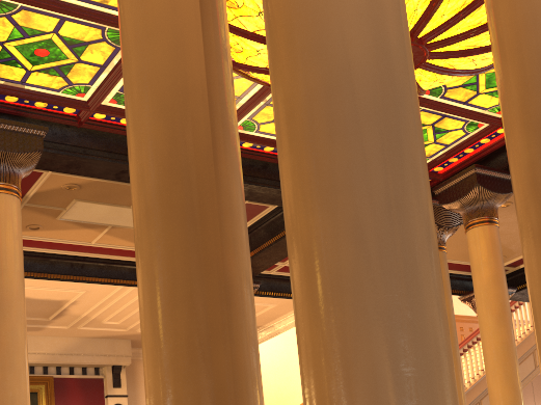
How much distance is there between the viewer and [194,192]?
9.07 ft

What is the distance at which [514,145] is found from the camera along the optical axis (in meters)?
2.67

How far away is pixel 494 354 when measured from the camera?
8.98 meters

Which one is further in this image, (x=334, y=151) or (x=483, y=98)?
(x=483, y=98)

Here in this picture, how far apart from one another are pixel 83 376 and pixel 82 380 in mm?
76

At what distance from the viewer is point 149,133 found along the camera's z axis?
2.87 metres

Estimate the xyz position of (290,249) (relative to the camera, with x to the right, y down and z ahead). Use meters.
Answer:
(0.05, 0.11, 2.09)

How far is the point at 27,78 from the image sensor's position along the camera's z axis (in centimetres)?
779

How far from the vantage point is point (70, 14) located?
696 cm

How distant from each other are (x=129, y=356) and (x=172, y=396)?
45.8 feet

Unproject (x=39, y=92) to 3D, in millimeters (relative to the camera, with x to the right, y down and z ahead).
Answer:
(-1902, -863, 8005)

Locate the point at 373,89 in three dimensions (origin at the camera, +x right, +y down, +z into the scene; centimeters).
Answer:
(23, -25, 209)

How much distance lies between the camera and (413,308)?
6.28ft

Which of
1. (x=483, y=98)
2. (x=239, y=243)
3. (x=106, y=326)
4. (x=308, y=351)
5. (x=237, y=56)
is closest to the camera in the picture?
(x=308, y=351)

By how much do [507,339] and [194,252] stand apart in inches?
274

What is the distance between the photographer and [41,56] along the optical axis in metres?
7.52

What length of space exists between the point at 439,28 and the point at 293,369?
13.0 meters

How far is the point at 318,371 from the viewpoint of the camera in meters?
1.92

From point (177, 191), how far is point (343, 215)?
89cm

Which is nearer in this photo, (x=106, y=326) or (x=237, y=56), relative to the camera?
(x=237, y=56)

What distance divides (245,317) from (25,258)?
9.18 metres

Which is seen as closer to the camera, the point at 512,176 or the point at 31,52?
the point at 512,176

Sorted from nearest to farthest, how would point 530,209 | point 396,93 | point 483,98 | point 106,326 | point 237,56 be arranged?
point 396,93 < point 530,209 < point 237,56 < point 483,98 < point 106,326
